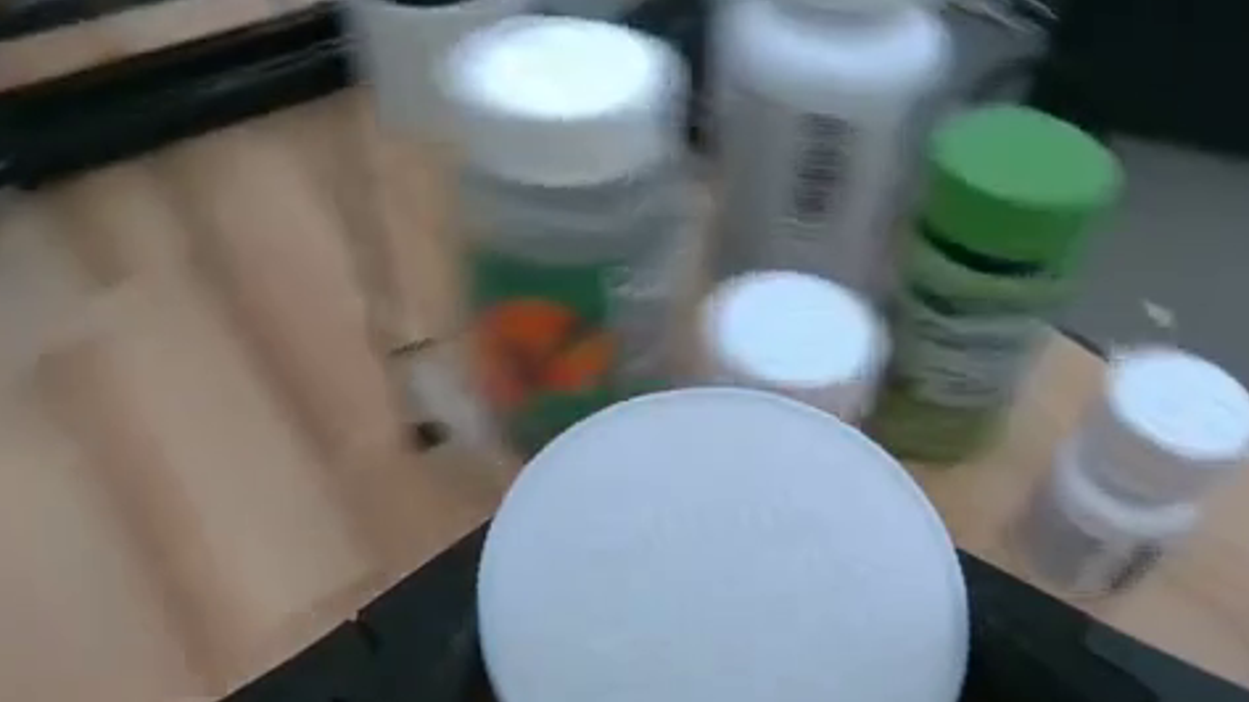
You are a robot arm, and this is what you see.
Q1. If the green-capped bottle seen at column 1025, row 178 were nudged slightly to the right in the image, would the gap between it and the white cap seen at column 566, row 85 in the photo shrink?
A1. no

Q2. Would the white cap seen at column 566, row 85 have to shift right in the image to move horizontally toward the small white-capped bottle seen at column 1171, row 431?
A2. yes

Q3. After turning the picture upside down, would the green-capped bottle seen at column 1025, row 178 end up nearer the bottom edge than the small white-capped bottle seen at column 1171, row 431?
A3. yes

